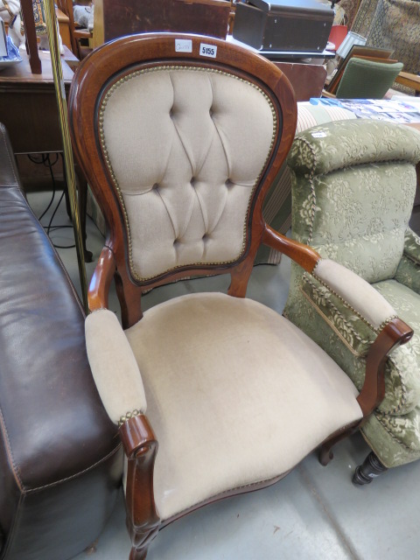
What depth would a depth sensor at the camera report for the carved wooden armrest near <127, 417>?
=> 70.6 cm.
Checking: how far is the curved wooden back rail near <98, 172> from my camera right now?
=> 88.1 cm.
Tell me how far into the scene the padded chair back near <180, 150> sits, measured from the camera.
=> 95.1 cm.
